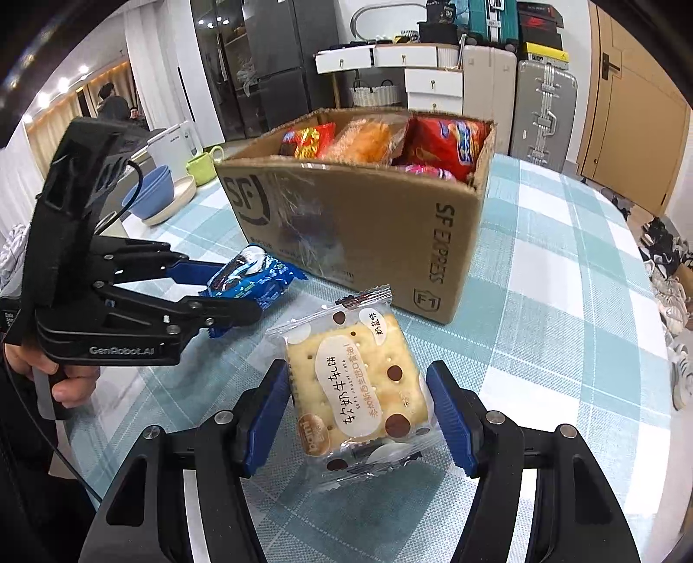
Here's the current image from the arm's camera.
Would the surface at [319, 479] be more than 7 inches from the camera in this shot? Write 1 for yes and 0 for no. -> 0
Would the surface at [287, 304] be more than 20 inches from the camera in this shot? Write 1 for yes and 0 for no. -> 0
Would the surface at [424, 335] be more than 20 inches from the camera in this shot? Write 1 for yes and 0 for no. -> 0
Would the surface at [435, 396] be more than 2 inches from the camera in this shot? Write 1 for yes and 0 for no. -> 1
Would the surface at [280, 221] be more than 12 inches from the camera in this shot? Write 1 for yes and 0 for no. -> 0
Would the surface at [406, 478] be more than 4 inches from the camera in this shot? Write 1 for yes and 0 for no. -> 1
